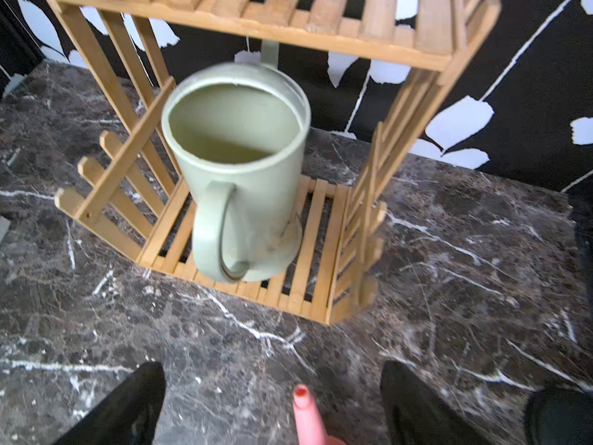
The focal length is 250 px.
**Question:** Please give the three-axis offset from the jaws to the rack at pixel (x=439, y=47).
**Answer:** 9.7 cm right, 11.1 cm up and 11.0 cm forward in the gripper frame.

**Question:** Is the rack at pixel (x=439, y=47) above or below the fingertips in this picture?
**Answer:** The rack at pixel (x=439, y=47) appears above the fingertips in the picture.

